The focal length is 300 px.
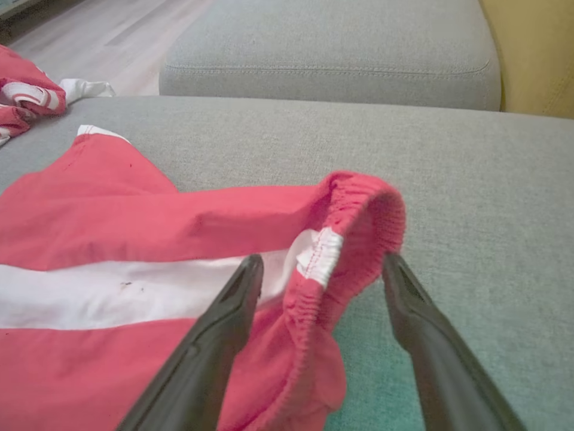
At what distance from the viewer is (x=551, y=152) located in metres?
0.213

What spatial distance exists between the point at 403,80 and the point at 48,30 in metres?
2.406

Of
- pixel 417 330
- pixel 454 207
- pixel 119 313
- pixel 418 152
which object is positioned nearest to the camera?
pixel 417 330

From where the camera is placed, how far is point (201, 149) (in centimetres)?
26.8

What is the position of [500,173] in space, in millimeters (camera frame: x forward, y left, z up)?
(201, -156, 31)

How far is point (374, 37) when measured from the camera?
43.2 cm

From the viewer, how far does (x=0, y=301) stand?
15.7 centimetres

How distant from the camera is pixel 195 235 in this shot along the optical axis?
131 mm

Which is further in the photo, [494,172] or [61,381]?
[494,172]

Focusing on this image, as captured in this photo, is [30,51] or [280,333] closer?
[280,333]

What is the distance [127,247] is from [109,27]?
217.4 centimetres

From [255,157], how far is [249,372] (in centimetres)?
17.4

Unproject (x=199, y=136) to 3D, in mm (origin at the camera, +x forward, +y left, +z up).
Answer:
(284, 79, 71)

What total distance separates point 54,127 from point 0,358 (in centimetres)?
29.5

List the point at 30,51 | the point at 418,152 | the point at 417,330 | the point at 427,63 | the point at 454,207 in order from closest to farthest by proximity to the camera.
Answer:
1. the point at 417,330
2. the point at 454,207
3. the point at 418,152
4. the point at 427,63
5. the point at 30,51

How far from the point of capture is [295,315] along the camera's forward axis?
0.105 meters

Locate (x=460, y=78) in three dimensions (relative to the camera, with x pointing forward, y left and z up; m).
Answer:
(0.394, -0.239, 0.190)

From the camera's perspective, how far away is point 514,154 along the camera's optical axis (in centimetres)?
21.5

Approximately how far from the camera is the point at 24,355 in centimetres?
13.4

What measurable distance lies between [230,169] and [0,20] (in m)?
2.611

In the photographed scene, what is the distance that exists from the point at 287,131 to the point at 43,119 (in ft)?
0.992

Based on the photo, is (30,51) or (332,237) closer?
(332,237)

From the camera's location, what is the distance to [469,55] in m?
0.403
